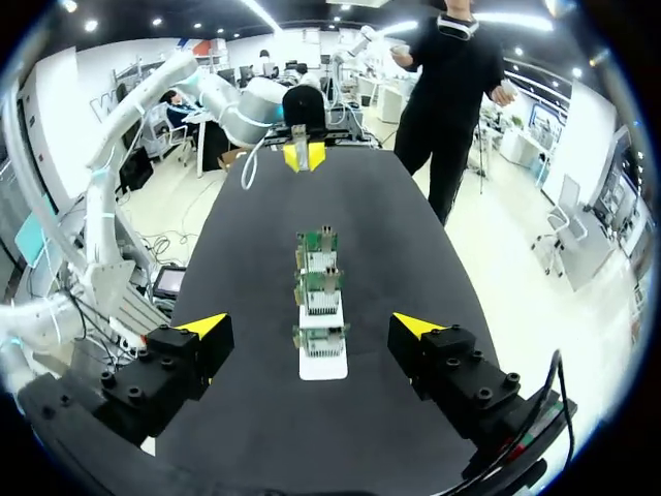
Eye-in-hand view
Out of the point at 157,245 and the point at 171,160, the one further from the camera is the point at 171,160.
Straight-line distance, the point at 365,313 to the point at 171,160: 3.7 m.
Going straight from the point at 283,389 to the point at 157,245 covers 1.9 m.
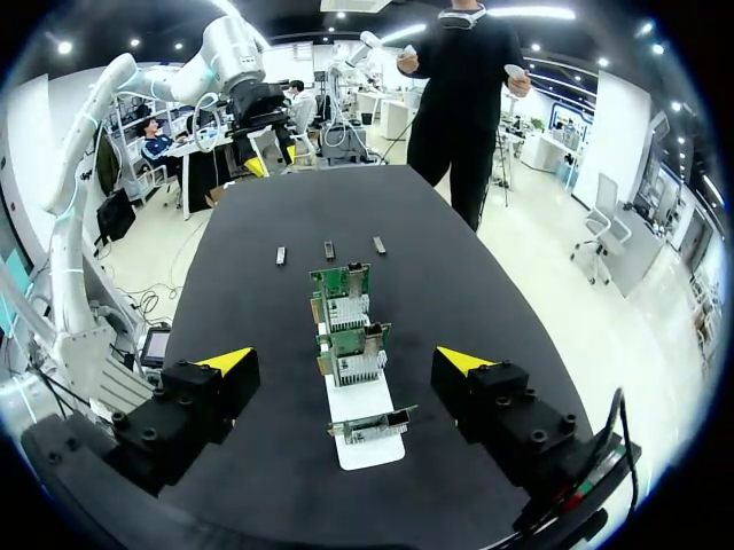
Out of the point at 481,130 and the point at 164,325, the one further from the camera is the point at 164,325.
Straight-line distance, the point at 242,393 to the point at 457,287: 0.4 m.
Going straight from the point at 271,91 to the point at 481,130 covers 0.9 m.
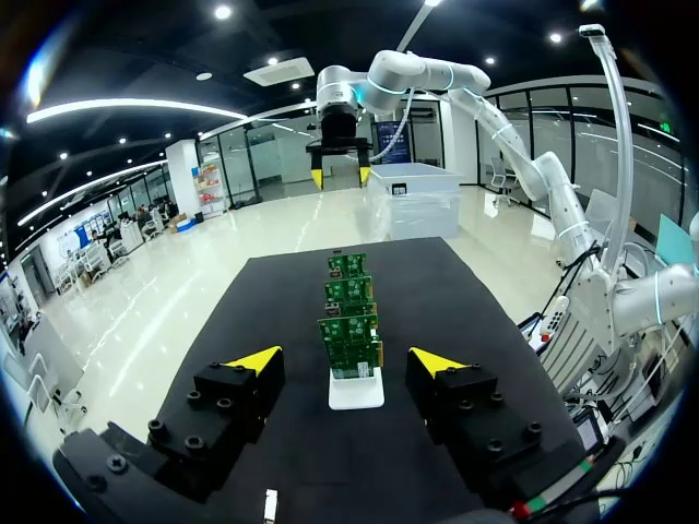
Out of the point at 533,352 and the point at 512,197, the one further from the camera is the point at 512,197.
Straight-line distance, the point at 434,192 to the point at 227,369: 2.5 m.
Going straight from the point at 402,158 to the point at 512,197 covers 2.8 m.
